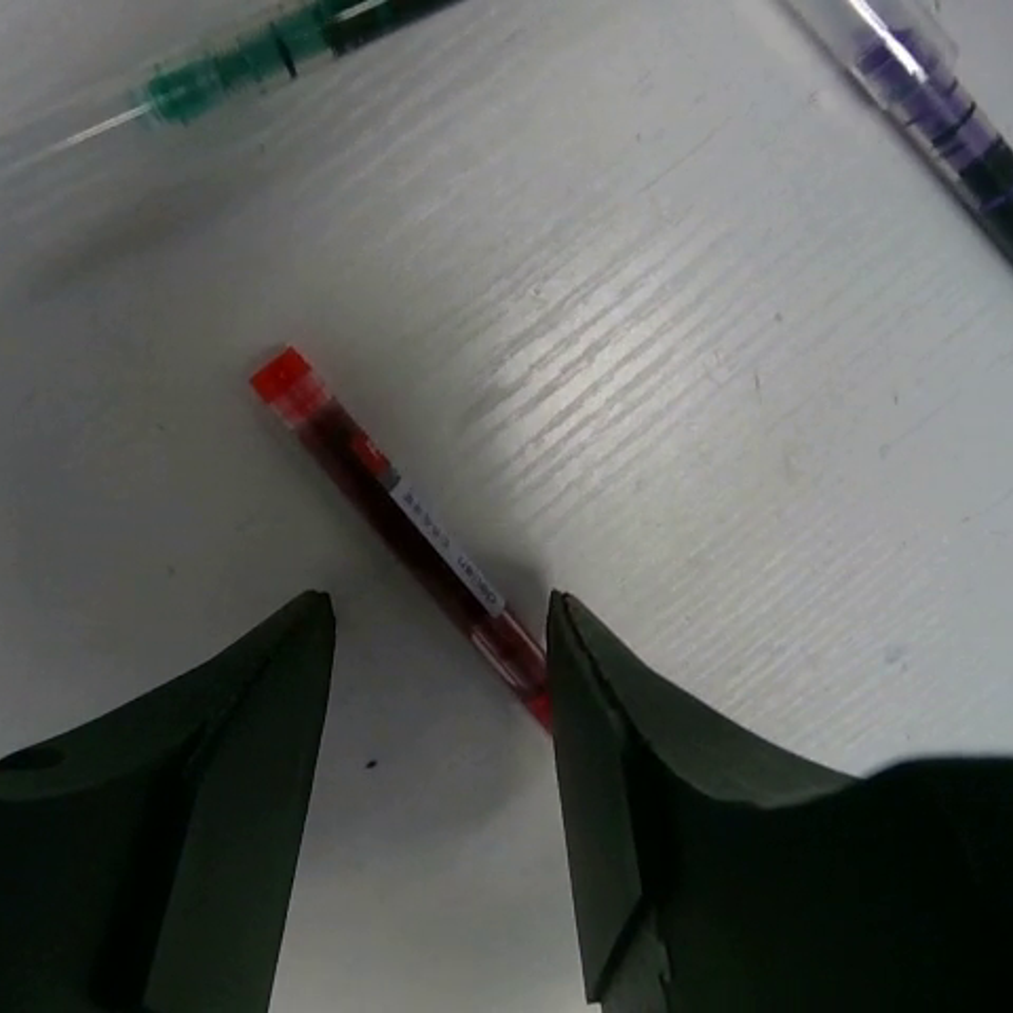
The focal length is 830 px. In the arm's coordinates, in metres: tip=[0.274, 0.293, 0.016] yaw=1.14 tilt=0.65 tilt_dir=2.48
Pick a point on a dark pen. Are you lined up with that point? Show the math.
Dark pen: pixel (1009, 201)
Going straight down, the gripper lands at: (438, 610)
Error right in the picture ~ 0.103 m
Error up in the picture ~ 0.074 m
Picture right, in the arm's axes = (cos(yaw), sin(yaw)) = (cos(1.14), sin(1.14)) = (0.418, 0.909)
Picture up, in the arm's axes = (-sin(yaw), cos(yaw)) = (-0.909, 0.418)
Move = error right * picture right + error up * picture up = 0.103 * (0.418, 0.909) + 0.074 * (-0.909, 0.418) = (-0.024, 0.125) m
Goal = tip + move = (0.274, 0.293) + (-0.024, 0.125) = (0.250, 0.418) m
Length of the move = sqrt((-0.024)**2 + 0.125**2) = 0.127 m
Lined up (within 0.02 m)? 0.127 >= 0.02, so no
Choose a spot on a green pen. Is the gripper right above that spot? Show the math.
Green pen: pixel (252, 74)
Going straight down, the gripper lands at: (438, 610)
Error right in the picture ~ -0.028 m
Error up in the picture ~ 0.087 m
Picture right, in the arm's axes = (cos(yaw), sin(yaw)) = (cos(1.14), sin(1.14)) = (0.418, 0.909)
Picture up, in the arm's axes = (-sin(yaw), cos(yaw)) = (-0.909, 0.418)
Move = error right * picture right + error up * picture up = -0.028 * (0.418, 0.909) + 0.087 * (-0.909, 0.418) = (-0.091, 0.011) m
Goal = tip + move = (0.274, 0.293) + (-0.091, 0.011) = (0.183, 0.304) m
Length of the move = sqrt((-0.091)**2 + 0.011**2) = 0.092 m
Lined up (within 0.02 m)? 0.092 >= 0.02, so no
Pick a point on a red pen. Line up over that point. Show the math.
Red pen: pixel (399, 528)
Going straight down, the gripper lands at: (438, 610)
Error right in the picture ~ -0.006 m
Error up in the picture ~ 0.016 m
Picture right, in the arm's axes = (cos(yaw), sin(yaw)) = (cos(1.14), sin(1.14)) = (0.418, 0.909)
Picture up, in the arm's axes = (-sin(yaw), cos(yaw)) = (-0.909, 0.418)
Move = error right * picture right + error up * picture up = -0.006 * (0.418, 0.909) + 0.016 * (-0.909, 0.418) = (-0.017, 0.001) m
Goal = tip + move = (0.274, 0.293) + (-0.017, 0.001) = (0.257, 0.294) m
Length of the move = sqrt((-0.017)**2 + 0.001**2) = 0.017 m
Lined up already (within 0.02 m)? 0.017 < 0.02, so yes
